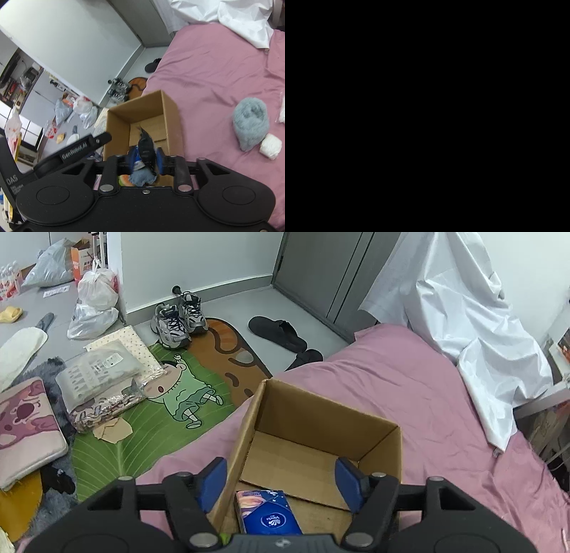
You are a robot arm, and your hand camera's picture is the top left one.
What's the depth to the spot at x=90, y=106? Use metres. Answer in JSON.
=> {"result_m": 1.262}
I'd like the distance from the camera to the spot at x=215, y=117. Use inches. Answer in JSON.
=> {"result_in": 10.6}
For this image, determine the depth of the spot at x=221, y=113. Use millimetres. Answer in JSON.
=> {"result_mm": 265}
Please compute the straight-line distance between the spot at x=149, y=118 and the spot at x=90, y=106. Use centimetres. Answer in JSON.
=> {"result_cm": 106.8}
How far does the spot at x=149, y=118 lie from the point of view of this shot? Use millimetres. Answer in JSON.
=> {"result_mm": 362}
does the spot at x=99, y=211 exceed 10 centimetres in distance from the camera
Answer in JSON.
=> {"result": false}
